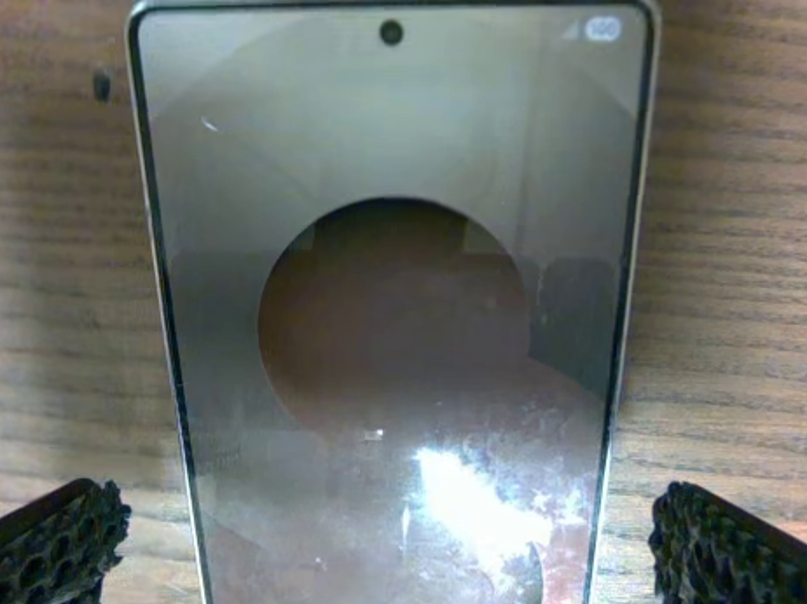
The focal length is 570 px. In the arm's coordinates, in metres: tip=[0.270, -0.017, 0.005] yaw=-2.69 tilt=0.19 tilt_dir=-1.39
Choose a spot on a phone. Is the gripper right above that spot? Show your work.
Phone: pixel (385, 262)
Where the gripper would land: (381, 490)
Error right in the image ≈ 0.000 m
Error up in the image ≈ 0.042 m
Image right, in the arm's axes = (cos(yaw), sin(yaw)) = (cos(-2.69), sin(-2.69)) = (-0.900, -0.436)
Image up, in the arm's axes = (-sin(yaw), cos(yaw)) = (0.436, -0.900)
Move = error right · image right + error up · image up = 0.000 · (-0.900, -0.436) + 0.042 · (0.436, -0.900) = (0.018, -0.038) m
Target = tip + move = (0.270, -0.017) + (0.018, -0.038) = (0.288, -0.055) m
Length of the move = √(0.018² + (-0.038)²) = 0.042 m
Lined up (within 0.02 m)? 0.042 ≥ 0.02, so no
